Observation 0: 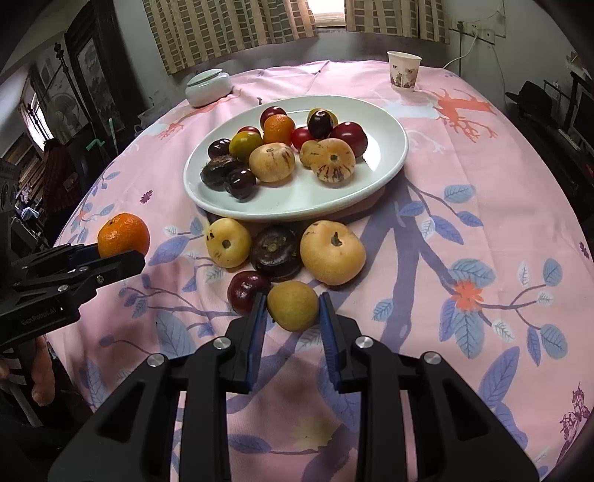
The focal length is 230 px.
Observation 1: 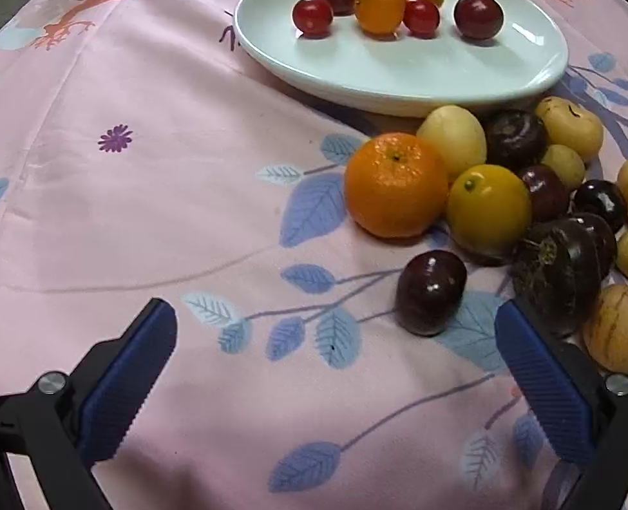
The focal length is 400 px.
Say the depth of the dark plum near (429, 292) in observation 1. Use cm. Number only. 13.8
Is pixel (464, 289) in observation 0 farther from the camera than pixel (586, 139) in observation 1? no
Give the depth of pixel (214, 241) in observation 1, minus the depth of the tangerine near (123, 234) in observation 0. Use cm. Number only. 5.2
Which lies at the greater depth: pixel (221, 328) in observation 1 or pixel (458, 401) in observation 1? pixel (221, 328) in observation 1
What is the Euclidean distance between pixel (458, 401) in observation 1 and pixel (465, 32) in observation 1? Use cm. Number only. 26.6
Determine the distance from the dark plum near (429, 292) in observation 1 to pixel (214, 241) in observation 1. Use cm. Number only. 10.0
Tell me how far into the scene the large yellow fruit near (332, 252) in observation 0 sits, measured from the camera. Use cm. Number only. 14.4
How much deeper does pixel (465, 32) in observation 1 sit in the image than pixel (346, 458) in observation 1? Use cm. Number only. 13.2
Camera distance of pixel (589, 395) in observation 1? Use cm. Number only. 6.4
